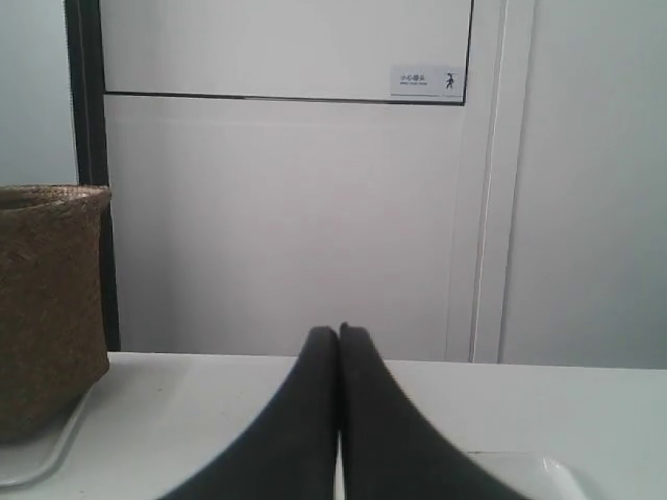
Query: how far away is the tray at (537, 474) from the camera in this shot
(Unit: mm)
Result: 502 mm
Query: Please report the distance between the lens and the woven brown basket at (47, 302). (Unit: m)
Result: 0.53 m
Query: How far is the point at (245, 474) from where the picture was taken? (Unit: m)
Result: 0.06 m
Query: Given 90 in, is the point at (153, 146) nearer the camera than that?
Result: yes
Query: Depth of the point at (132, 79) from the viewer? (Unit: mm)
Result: 1036 mm
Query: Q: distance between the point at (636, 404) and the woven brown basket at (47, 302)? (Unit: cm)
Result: 68 cm
